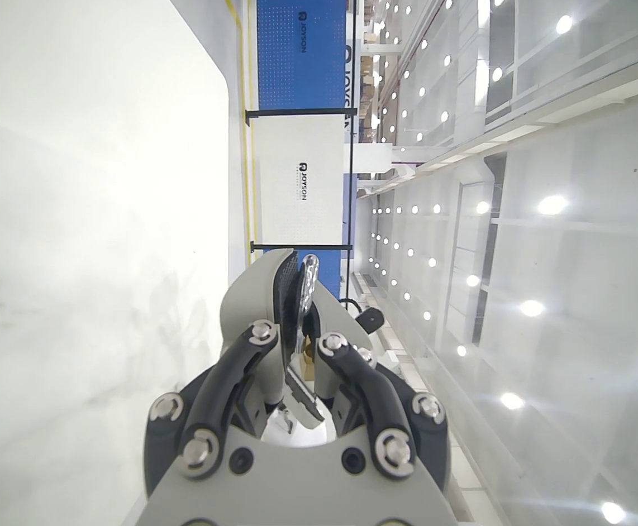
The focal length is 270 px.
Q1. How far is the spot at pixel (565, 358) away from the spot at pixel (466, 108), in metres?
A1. 7.295 m.

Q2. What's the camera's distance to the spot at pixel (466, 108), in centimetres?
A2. 820.6 cm.

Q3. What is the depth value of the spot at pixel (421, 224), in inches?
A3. 432.0 in.

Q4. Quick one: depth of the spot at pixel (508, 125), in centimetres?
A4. 686.1 cm.

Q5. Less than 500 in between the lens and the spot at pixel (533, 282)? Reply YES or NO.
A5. YES.

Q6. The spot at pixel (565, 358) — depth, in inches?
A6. 236.5 in.

